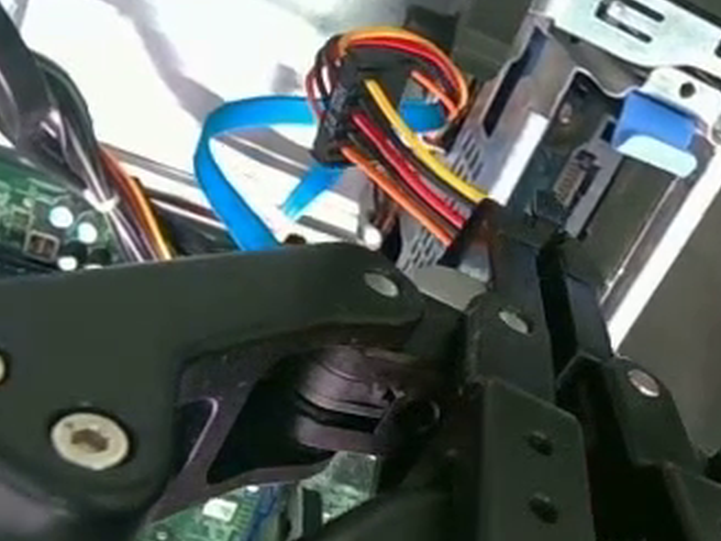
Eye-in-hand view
Prompt: From the camera, how far is pixel column 146, row 440? [cm]
Response: 7.3cm

Prompt: How far is pixel column 566, row 405 from pixel column 23, row 137? [cm]
Response: 16.3cm

Prompt: Which one is farther, camera-wise: pixel column 23, row 137 or pixel column 566, row 405?
Response: pixel column 23, row 137

Prompt: What's the distance from my viewpoint to pixel column 278, row 440? [cm]
Response: 10.7cm

Prompt: How far from the camera would you say pixel column 194, row 5 is? [cm]
Response: 31.4cm

Prompt: Which one's nearer, pixel column 89, row 535 or pixel column 691, row 465?
Response: pixel column 89, row 535

